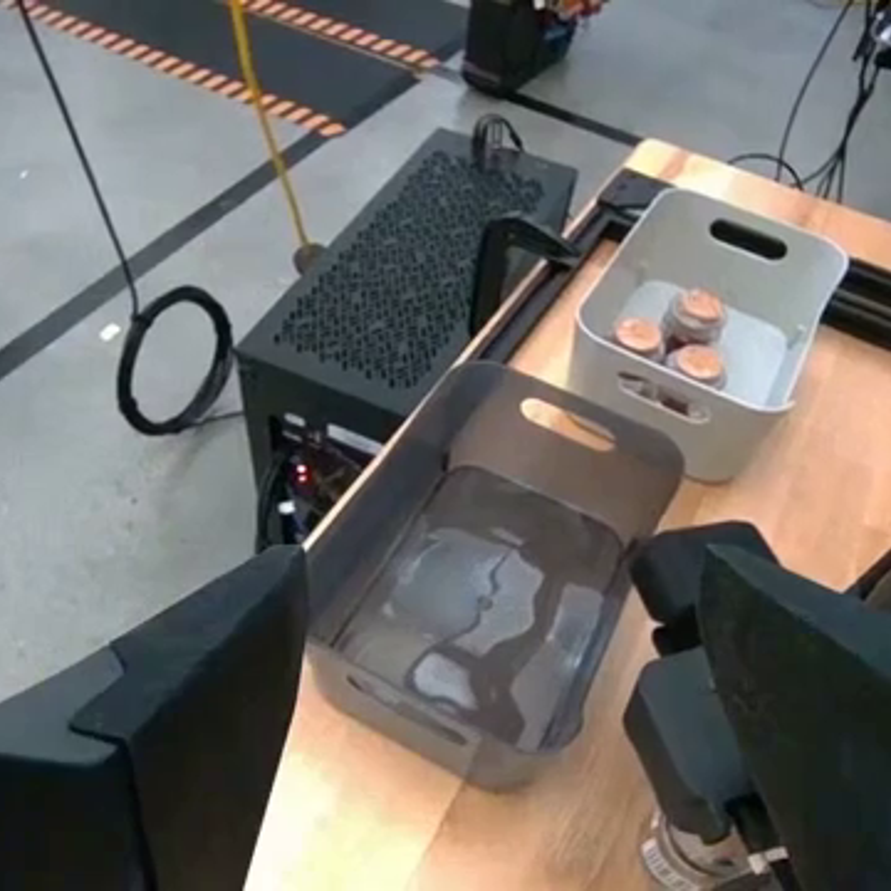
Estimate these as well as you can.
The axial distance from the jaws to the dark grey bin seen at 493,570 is 315 mm.
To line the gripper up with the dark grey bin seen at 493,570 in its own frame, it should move 27 mm to the right and 165 mm down.
